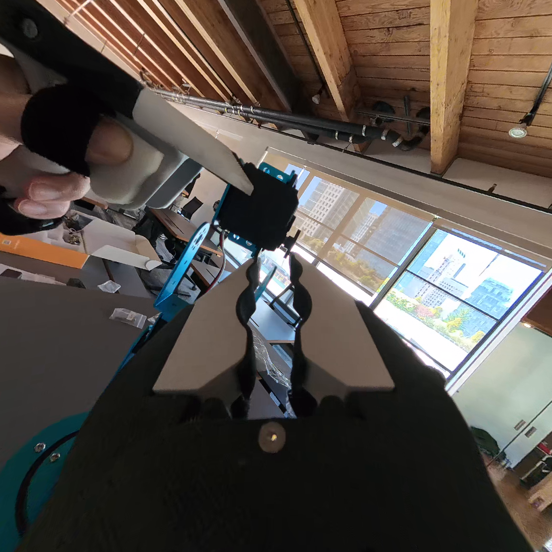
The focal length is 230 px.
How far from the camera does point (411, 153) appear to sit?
3.291 metres

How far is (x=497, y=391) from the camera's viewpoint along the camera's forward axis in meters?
2.338

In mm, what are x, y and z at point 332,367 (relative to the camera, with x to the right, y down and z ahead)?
(17, 27, 69)

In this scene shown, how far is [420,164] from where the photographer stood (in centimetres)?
318.6

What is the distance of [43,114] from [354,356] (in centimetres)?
15.4

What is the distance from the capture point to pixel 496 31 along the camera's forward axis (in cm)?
168.7

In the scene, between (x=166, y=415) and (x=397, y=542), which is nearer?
(x=397, y=542)

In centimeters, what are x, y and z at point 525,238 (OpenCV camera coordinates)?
(264.5, -39.5, 245.8)

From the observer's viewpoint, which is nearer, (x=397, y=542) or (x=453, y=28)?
(x=397, y=542)

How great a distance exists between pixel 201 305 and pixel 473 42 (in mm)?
2985

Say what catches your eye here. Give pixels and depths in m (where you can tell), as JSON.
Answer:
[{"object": "servo", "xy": [260, 218], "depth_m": 0.141}, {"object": "dark table", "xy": [59, 343], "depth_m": 0.348}, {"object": "thin blue plate", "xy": [267, 282]}]

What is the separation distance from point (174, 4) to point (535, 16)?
440.3cm

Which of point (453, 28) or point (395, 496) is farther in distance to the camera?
point (453, 28)

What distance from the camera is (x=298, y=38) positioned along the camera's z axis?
2.826m

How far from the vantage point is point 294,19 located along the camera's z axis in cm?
257.1

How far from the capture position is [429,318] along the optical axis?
3.045 metres

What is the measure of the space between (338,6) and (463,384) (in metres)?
4.015

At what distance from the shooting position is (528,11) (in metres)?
1.501
